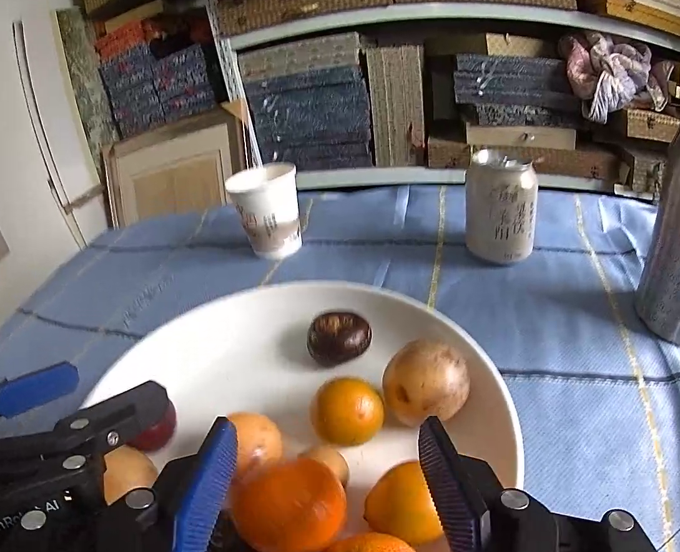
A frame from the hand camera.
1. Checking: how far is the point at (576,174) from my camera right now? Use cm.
101.2
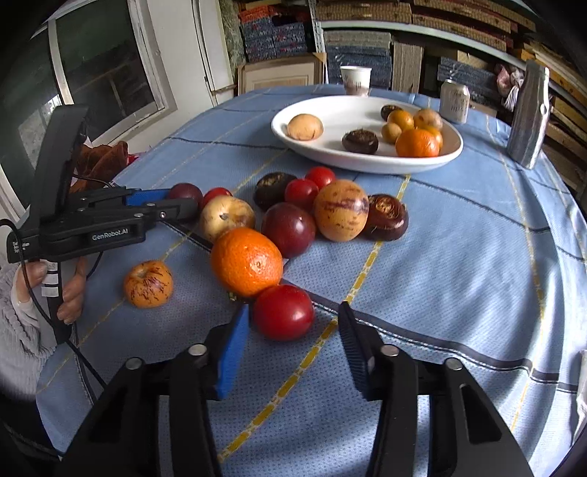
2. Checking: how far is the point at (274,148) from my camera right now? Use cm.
28.6
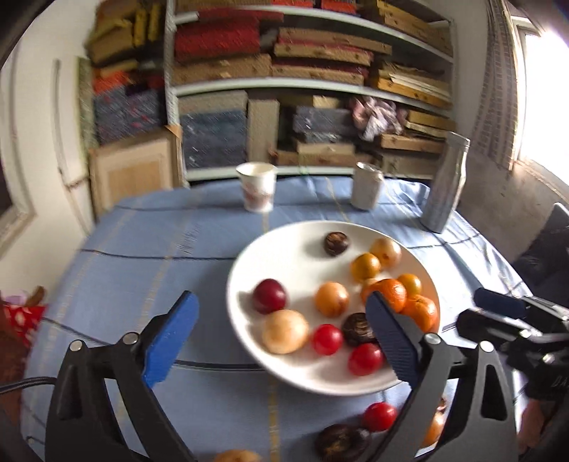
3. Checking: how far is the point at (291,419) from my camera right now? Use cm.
14.2
